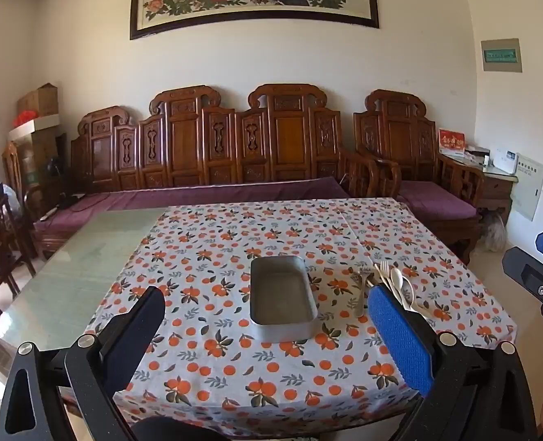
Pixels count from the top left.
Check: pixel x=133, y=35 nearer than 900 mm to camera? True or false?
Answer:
false
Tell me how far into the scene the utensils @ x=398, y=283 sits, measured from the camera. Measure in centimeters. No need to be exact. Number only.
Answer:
54
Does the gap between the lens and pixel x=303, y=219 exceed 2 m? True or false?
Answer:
false
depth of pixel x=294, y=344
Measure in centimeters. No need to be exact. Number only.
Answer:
42
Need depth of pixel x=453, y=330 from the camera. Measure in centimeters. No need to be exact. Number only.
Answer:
39
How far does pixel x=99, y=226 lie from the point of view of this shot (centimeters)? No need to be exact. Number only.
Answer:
85
